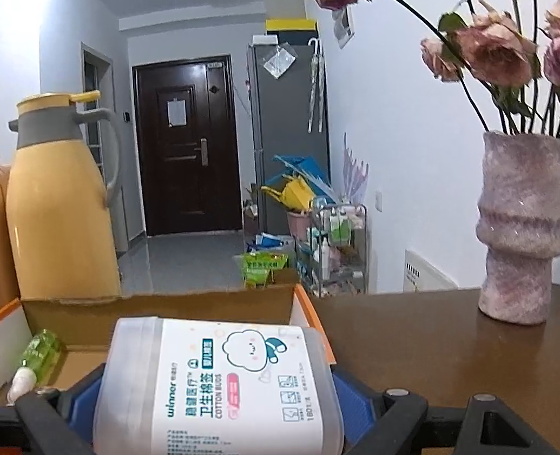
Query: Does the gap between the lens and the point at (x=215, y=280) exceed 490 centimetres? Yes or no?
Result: No.
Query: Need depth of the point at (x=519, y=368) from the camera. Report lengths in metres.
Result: Approximately 0.354 metres.
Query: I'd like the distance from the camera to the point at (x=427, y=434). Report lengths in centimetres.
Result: Approximately 8.4 centimetres.
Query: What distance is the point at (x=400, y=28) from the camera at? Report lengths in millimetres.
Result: Approximately 1328 millimetres.
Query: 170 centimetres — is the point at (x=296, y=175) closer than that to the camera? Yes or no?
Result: No.
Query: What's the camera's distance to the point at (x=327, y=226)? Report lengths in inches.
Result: Approximately 77.8 inches.
